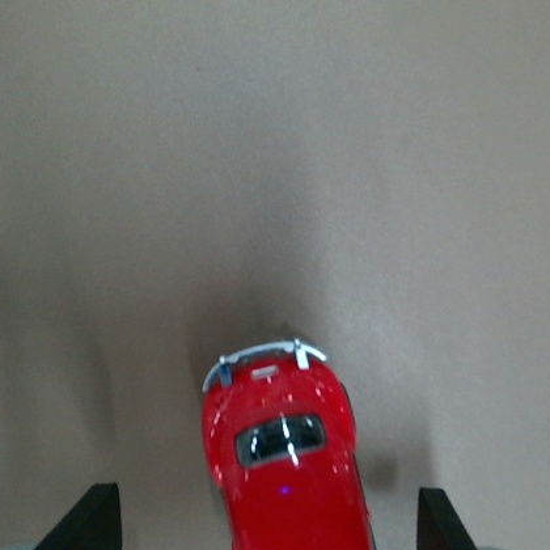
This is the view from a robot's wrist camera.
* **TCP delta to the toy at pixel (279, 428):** right: 0 cm; up: 3 cm; back: 2 cm
